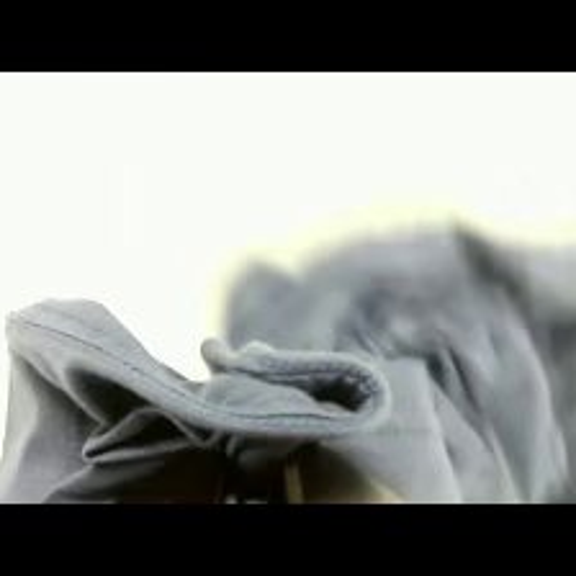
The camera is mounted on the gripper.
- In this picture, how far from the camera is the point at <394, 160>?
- The point at <394, 160> sits about 0.376 m away.
